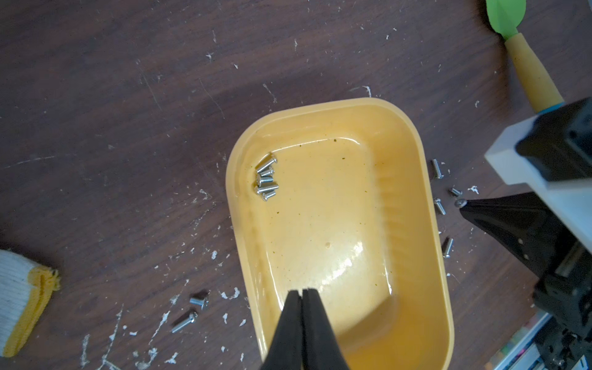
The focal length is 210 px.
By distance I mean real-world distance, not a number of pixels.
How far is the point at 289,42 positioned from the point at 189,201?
0.185m

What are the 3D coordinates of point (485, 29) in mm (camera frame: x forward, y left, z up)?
(278, -251, 193)

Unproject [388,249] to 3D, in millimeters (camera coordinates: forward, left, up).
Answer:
(240, -104, -72)

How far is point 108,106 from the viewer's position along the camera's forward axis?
0.185 meters

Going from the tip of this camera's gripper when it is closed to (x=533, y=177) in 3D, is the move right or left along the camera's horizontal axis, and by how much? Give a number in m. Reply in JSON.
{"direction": "right", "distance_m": 0.133}

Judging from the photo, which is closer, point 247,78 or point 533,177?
point 533,177

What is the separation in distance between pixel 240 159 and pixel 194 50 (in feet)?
0.426

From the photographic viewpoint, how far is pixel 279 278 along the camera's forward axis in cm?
21.7

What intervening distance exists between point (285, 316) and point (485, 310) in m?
0.346

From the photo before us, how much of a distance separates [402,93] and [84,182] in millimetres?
335

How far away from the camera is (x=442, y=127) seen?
0.863 feet

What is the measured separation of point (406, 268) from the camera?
8.84 inches

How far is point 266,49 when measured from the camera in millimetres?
216

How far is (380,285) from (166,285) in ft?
0.739

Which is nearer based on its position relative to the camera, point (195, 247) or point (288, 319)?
point (288, 319)

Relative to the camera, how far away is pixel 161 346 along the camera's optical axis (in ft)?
0.635

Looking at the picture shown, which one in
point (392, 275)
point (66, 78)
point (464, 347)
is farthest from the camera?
point (464, 347)

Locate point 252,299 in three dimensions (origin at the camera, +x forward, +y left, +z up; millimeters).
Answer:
(146, 32, -77)

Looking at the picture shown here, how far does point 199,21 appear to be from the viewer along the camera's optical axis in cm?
20.2

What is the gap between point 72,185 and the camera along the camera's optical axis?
0.588 ft

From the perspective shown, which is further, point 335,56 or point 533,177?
point 335,56

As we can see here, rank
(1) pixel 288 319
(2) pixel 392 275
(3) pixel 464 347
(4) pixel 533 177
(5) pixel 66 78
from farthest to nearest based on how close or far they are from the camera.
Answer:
1. (3) pixel 464 347
2. (2) pixel 392 275
3. (5) pixel 66 78
4. (4) pixel 533 177
5. (1) pixel 288 319

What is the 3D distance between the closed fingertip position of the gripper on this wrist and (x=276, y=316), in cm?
14.4

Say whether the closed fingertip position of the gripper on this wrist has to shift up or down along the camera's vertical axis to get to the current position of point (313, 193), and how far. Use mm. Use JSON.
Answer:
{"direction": "up", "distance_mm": 40}

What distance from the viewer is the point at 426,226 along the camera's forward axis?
0.189 metres

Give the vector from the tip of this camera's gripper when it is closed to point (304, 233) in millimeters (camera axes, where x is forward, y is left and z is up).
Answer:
(127, -6, 0)

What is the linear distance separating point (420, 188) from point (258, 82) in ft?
0.605
